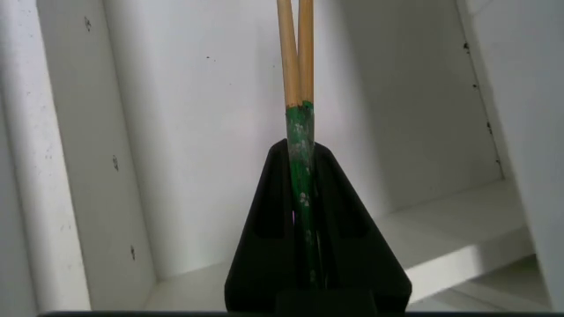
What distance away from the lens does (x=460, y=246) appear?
17.4 cm

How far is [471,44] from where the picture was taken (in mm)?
340

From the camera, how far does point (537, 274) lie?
0.17 metres

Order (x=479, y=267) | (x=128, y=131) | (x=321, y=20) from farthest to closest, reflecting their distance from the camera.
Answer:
(x=321, y=20), (x=128, y=131), (x=479, y=267)

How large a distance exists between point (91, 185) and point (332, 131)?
22.0cm

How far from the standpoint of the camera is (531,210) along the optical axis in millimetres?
127

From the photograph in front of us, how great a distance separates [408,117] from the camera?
1.053ft

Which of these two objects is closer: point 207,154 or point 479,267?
point 479,267

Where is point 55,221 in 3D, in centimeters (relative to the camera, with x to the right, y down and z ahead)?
(-9.4, 2.6, 11.9)

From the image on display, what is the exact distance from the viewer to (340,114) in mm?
304

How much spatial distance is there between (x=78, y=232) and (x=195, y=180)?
0.14m

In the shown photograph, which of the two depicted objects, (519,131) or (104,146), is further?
(104,146)

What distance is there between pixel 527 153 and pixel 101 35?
29.7cm

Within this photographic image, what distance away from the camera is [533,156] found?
0.400 feet

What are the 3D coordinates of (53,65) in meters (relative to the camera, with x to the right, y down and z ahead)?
(-0.107, -0.045, 0.134)

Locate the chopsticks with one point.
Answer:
(296, 105)

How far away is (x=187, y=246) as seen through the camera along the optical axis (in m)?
0.26

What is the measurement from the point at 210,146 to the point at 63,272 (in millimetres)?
166
